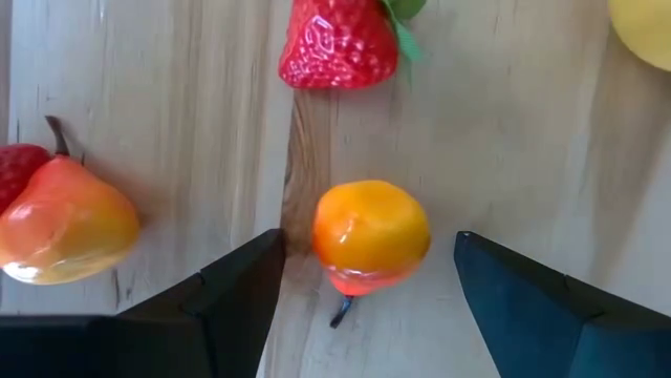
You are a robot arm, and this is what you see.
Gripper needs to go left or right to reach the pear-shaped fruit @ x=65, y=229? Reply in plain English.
My answer: left.
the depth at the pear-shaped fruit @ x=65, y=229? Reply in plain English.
About 80 millimeters.
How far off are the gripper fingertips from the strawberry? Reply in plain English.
Something like 62 millimeters.
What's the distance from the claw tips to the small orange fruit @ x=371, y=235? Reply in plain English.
Around 30 millimeters, I'd say.
